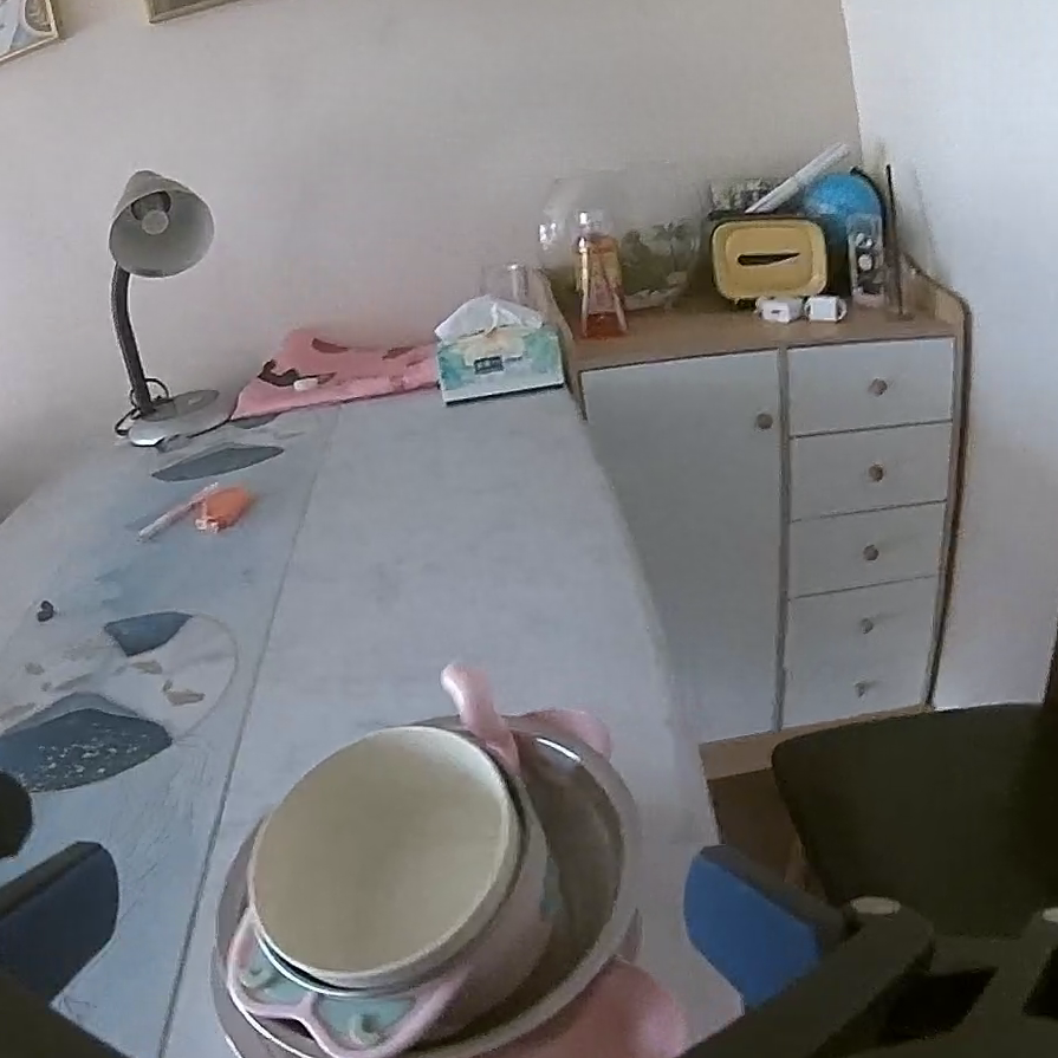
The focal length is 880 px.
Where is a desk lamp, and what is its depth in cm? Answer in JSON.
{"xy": [163, 222], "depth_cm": 107.1}
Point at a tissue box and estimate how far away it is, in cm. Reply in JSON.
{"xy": [498, 362], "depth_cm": 110.0}
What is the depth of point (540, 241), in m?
1.342
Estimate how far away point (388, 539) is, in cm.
83.9
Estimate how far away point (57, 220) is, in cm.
132.6
